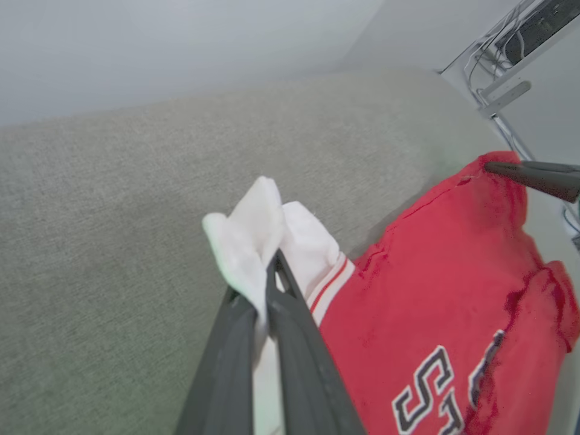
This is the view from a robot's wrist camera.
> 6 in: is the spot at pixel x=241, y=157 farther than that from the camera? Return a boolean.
True
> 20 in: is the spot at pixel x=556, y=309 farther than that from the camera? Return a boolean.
False
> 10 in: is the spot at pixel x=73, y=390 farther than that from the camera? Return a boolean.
False
